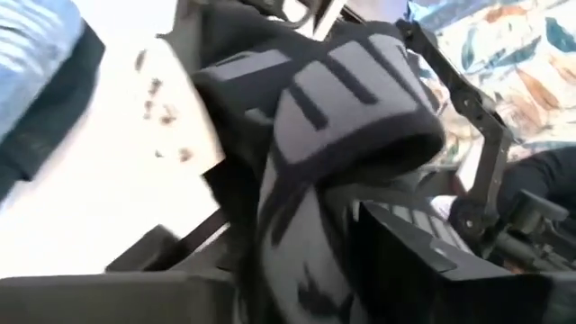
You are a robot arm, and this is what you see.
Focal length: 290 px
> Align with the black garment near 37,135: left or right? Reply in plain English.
Left, no doubt.
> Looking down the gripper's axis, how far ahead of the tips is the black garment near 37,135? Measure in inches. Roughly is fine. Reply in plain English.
Around 9 inches forward.
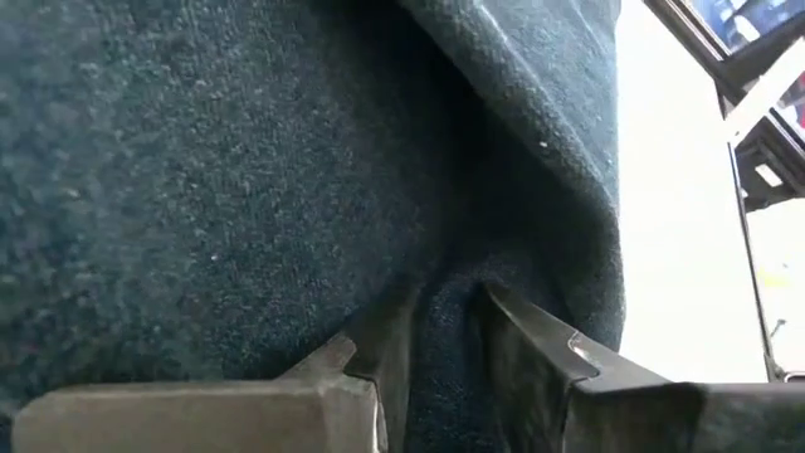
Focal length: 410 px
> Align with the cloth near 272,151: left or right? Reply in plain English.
Left, no doubt.
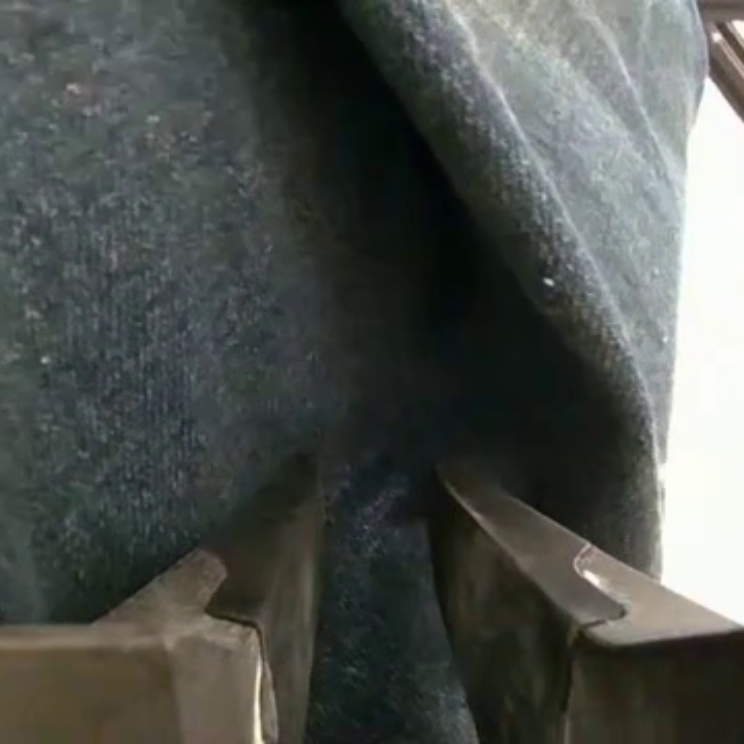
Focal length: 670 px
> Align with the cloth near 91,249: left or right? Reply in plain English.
Left, no doubt.
